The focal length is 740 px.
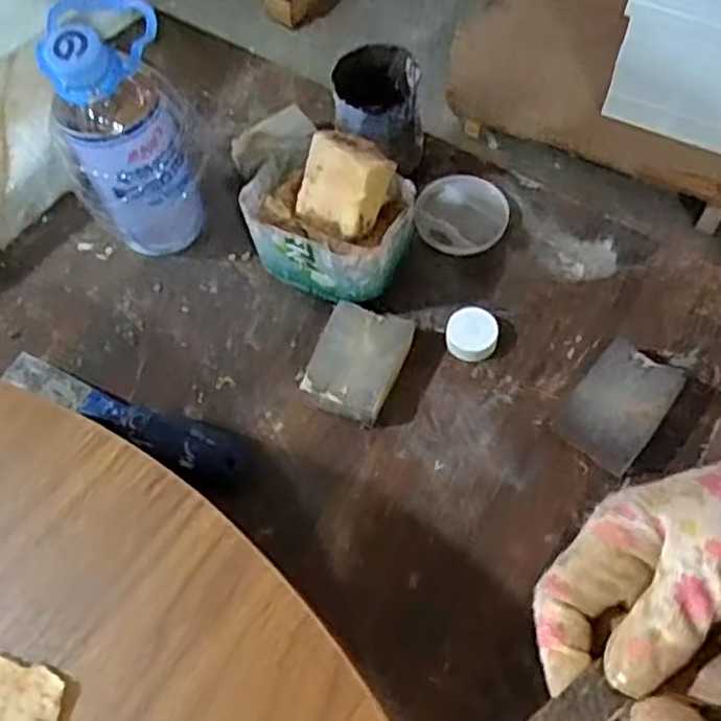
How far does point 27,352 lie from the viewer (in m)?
0.502

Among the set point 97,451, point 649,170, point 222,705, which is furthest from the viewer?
point 649,170

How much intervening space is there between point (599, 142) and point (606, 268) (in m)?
1.066

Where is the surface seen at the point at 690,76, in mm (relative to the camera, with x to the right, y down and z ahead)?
(569, -490, 1281)

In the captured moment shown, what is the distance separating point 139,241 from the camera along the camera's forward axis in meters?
0.516

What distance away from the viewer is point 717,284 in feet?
1.634

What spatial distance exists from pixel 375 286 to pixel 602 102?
3.804 feet

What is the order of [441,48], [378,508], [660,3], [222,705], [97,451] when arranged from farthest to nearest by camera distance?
1. [441,48]
2. [660,3]
3. [378,508]
4. [97,451]
5. [222,705]

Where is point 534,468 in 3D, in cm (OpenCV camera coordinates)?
(10.5, 6.5, 44.8)

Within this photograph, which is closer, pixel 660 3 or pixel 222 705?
pixel 222 705

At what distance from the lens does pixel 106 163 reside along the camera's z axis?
451 millimetres

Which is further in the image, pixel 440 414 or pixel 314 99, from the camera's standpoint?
pixel 314 99

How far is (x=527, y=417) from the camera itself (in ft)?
1.521

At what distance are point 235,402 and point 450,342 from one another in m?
0.145

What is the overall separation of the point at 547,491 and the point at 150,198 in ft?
1.023

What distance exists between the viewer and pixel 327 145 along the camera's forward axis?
1.438 ft

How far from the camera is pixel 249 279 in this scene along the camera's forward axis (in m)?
0.523

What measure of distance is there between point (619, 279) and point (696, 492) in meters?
0.257

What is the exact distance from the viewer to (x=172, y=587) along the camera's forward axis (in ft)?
1.034

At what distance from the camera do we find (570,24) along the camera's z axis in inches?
65.16

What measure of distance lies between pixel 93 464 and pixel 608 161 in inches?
53.29

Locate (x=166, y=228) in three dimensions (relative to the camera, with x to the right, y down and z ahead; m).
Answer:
(-0.132, -0.090, 0.506)

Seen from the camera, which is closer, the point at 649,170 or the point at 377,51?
the point at 377,51
